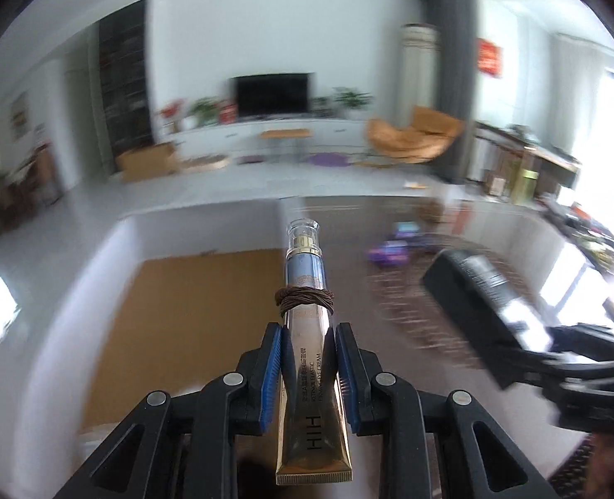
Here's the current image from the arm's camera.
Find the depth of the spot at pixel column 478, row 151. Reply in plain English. The image puts the spot at pixel column 478, row 151 at a depth of 2.1 m.
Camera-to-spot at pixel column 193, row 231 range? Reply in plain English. From the lens, the spot at pixel column 193, row 231 is about 0.4 m away.
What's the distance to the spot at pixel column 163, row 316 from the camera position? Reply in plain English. The camera is separated from the spot at pixel column 163, row 316 by 0.3 m.
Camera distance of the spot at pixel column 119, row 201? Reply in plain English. From the viewpoint of this photo, the spot at pixel column 119, row 201 is 2.1 m away.
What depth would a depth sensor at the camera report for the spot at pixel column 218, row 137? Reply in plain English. From where the picture was taken, the spot at pixel column 218, row 137 is about 2.6 m away.
